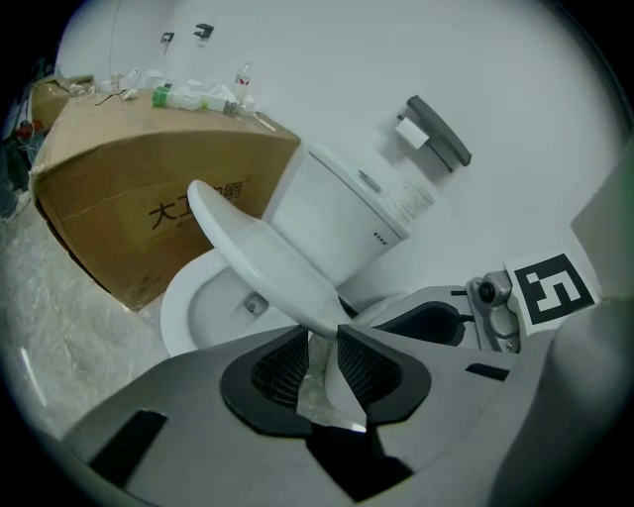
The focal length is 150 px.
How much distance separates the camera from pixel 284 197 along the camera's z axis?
44.7cm

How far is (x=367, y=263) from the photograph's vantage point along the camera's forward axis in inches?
17.23

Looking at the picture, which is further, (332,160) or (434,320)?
(332,160)

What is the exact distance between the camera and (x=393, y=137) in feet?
1.450

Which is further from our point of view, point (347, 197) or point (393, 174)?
point (393, 174)

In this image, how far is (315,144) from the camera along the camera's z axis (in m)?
0.341

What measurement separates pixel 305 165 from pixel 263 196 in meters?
0.397

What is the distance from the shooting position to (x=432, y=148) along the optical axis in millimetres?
391

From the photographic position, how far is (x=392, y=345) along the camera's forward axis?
7.0 centimetres

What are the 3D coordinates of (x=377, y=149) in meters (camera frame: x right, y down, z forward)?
(0.220, -0.401, 0.488)

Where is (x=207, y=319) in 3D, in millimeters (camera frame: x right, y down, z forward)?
(-250, 147, 268)

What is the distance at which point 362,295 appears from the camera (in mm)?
879

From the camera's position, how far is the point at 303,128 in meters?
0.541

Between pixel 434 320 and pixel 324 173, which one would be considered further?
pixel 324 173

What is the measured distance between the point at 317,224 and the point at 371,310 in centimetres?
55.6

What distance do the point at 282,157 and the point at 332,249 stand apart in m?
0.461

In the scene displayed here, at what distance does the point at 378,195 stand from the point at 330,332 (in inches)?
14.21

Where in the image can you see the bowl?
[212,308]
